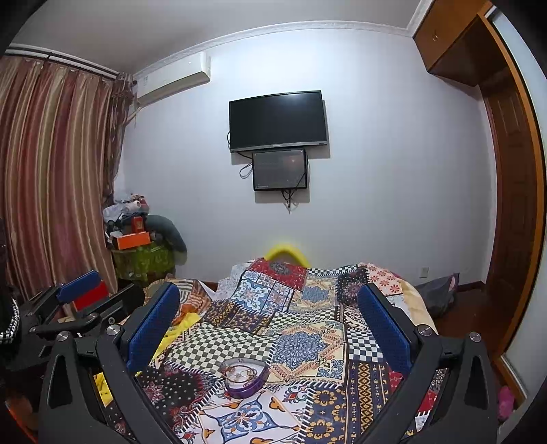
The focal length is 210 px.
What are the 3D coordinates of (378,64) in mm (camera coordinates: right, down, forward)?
(924, -1334, 1175)

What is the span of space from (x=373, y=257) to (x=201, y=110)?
1.883 metres

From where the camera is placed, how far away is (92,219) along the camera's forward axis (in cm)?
138.8

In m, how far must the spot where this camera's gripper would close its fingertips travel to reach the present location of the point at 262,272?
0.753

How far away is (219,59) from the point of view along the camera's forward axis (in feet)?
4.808

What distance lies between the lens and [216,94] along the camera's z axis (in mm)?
1537

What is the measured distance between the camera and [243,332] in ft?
1.758

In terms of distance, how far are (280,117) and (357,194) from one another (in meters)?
0.800

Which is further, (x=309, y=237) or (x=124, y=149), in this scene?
(x=124, y=149)

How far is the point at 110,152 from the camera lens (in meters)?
1.621

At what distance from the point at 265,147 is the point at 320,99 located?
56.4 centimetres

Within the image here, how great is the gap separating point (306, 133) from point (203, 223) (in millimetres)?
1103

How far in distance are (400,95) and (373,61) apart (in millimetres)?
366

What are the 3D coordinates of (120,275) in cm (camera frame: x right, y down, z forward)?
(-130.9, 45.0, 152.1)

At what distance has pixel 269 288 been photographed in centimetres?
77.7

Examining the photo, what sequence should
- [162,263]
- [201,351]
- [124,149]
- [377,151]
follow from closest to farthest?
[201,351] < [377,151] < [162,263] < [124,149]

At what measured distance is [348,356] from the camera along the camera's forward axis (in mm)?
356

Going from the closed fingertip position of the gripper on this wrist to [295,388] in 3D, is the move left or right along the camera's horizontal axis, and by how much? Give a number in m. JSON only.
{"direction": "right", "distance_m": 0.051}

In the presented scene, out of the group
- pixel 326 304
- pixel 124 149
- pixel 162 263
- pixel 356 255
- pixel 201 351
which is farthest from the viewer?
pixel 124 149

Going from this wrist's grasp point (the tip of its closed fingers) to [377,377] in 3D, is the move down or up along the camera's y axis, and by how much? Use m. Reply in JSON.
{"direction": "down", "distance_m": 0.261}

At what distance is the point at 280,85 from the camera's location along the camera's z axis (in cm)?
141.0

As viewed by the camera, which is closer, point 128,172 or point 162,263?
point 162,263

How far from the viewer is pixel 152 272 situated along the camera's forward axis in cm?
125.2

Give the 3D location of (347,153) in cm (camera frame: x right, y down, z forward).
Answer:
(58.8, -52.6, 140.0)

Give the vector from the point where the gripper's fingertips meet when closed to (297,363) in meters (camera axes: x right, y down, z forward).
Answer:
(0.066, 0.264, 0.255)

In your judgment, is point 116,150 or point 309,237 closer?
point 309,237

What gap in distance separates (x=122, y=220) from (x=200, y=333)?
1436mm
